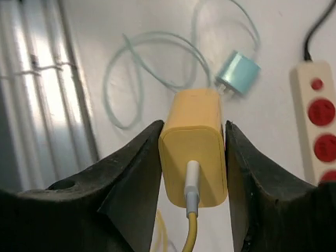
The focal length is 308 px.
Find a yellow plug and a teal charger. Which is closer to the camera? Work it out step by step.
Yellow plug: at (193, 156), depth: about 12.6 cm
Teal charger: at (237, 73), depth: about 39.4 cm
Comparison: 12.6 < 39.4
Answer: yellow plug
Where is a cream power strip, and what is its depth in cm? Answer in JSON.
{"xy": [323, 131], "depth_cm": 38.5}
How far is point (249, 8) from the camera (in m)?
0.435
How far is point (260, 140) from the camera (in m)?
0.407
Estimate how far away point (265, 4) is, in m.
0.437
